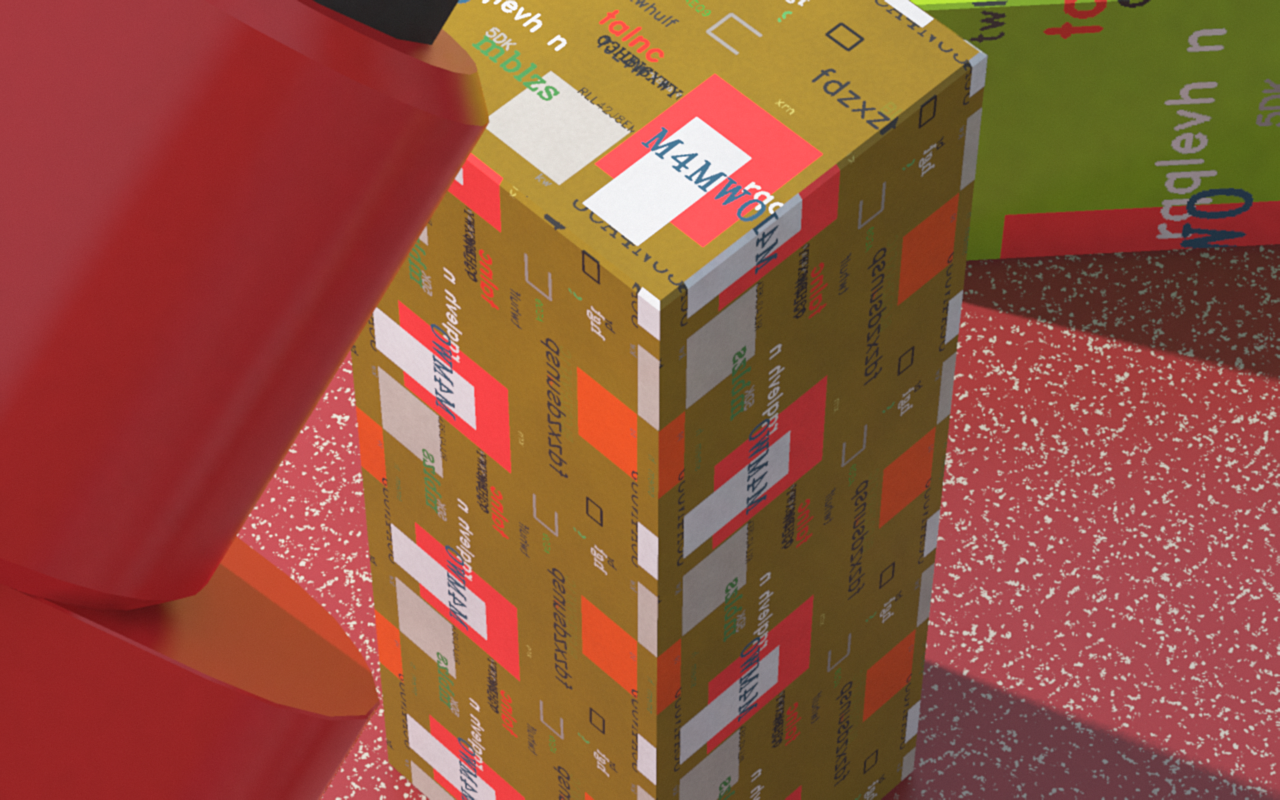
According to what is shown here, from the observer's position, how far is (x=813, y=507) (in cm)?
62.2

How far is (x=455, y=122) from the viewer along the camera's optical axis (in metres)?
0.32

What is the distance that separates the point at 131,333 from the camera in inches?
12.02

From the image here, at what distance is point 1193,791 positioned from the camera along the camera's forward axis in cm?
72.4

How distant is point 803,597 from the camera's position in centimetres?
64.0

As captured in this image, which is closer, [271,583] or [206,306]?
[206,306]

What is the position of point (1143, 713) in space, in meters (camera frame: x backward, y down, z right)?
(-0.734, 0.057, 0.092)

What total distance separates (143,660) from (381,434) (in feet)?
1.05

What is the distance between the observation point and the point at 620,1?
57.8 cm

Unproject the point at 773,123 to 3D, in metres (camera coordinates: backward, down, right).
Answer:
(-0.564, -0.039, 0.019)

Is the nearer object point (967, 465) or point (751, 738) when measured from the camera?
point (751, 738)

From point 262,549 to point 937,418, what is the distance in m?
0.17

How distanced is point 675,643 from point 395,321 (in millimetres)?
65

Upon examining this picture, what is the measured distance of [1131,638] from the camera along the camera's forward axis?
0.74m

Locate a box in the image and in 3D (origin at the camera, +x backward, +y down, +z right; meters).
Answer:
[673,403], at (-0.564, 0.000, 0.005)

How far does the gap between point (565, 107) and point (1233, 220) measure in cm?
26.2

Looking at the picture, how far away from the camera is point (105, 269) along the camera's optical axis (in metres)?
0.30

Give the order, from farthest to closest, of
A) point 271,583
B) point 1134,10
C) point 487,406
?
point 1134,10 > point 487,406 > point 271,583
